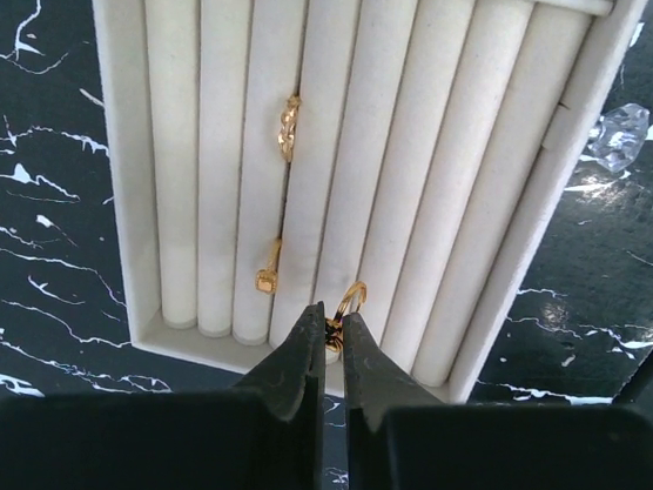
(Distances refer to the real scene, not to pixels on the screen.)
How far is the point at (551,317) located from the point at (186,435)?
=> 17.7 cm
How far is the point at (439,127) located from the point at (627,54)?
=> 5.7 cm
How far is the point at (358,253) located from the point at (61,89)?
=> 12.2 cm
Would you say the point at (551,317) sits under 10 cm away from the camera? (Y/N)
=> N
Is the point at (627,54) or the point at (89,237) the nearer one?
=> the point at (627,54)
Camera distance of the point at (186,435)?
=> 3.2 cm
